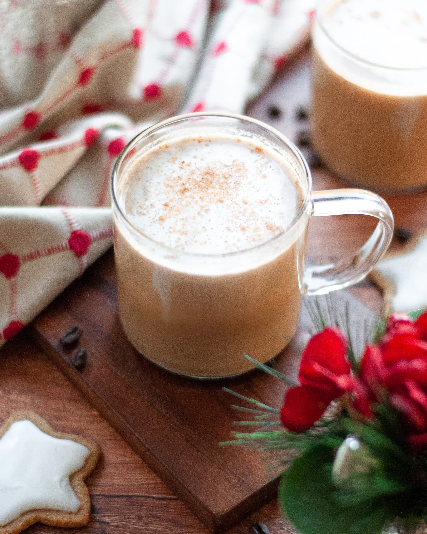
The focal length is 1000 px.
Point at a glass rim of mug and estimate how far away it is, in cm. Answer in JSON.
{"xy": [201, 116], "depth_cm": 45.3}
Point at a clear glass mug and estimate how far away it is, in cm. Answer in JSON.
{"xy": [231, 283], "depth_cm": 41.0}
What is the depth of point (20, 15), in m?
0.530
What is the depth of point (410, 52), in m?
0.516
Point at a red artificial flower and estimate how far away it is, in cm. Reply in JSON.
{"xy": [317, 379], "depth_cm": 36.1}
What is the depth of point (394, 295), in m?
0.501
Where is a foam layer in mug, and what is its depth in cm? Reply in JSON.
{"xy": [210, 194], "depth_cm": 43.0}
